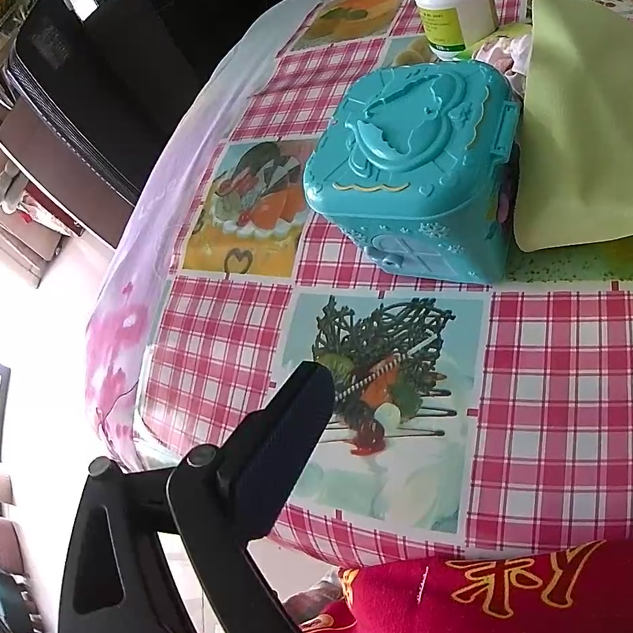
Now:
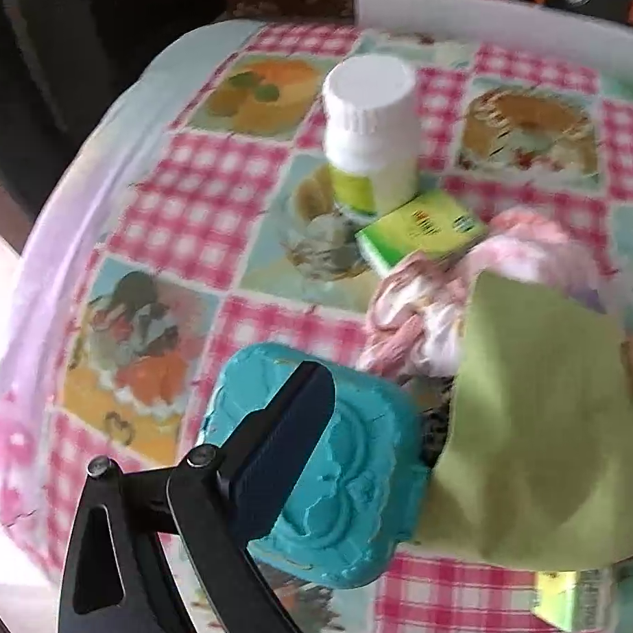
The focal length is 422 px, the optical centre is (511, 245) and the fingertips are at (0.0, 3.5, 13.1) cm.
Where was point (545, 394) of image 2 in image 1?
[609, 56]
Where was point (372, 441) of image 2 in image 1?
[469, 83]
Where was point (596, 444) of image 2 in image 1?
out of view
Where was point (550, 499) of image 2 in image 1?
out of view
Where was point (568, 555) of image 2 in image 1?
out of view
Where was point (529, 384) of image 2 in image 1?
[591, 43]
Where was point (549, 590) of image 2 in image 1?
out of view
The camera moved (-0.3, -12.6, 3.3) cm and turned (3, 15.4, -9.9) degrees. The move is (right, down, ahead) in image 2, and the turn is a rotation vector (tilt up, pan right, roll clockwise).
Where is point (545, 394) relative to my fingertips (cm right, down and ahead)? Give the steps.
In image 1: (609, 56)
Lens distortion: too large to triangulate
Depth ~ 14.9 cm
Right of the camera ~ 1.3 cm
Down from the camera ~ 5.5 cm
Offset = (right, down, depth) - fingertips = (1.3, 5.5, 14.9) - (0.0, 3.5, 13.1) = (1.3, 2.0, 1.8) cm
Would closing now pinch that exact spot? no
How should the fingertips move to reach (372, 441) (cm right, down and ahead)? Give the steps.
In image 1: (469, 83)
Lens distortion: too large to triangulate
Depth ~ 12.2 cm
Right of the camera ~ -4.5 cm
Down from the camera ~ 6.4 cm
Offset = (right, down, depth) - fingertips = (-4.5, 6.4, 12.2) - (0.0, 3.5, 13.1) = (-4.5, 2.9, -0.9) cm
Would closing now pinch that exact spot? no
